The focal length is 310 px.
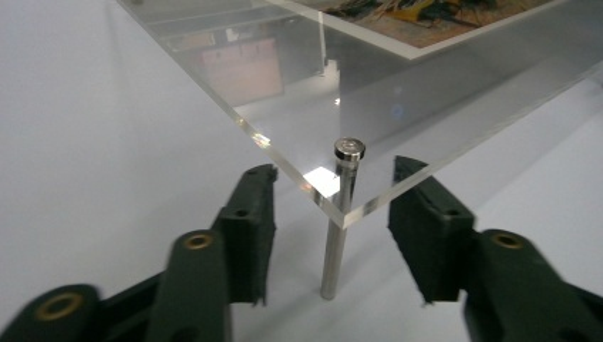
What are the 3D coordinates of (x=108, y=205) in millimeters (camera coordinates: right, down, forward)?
(-79, 14, 126)

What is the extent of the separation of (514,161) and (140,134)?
0.207 m

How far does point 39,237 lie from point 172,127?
0.232 feet

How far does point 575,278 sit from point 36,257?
0.224 m

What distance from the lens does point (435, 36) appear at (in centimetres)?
15.6

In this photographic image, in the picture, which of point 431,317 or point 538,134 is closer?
point 431,317

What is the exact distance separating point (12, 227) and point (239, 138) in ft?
0.315

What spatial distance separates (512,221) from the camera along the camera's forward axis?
6.10 inches

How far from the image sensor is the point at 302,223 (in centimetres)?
13.6

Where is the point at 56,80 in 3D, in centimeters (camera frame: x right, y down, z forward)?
(-13.0, -4.8, 16.2)

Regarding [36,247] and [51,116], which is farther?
[51,116]

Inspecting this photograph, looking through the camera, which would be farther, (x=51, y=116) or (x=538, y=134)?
(x=538, y=134)

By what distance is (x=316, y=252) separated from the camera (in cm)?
12.9

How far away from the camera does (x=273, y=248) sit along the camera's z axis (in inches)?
5.00

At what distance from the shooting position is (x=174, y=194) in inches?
5.28

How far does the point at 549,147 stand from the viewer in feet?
0.640

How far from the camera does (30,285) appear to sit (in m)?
0.105
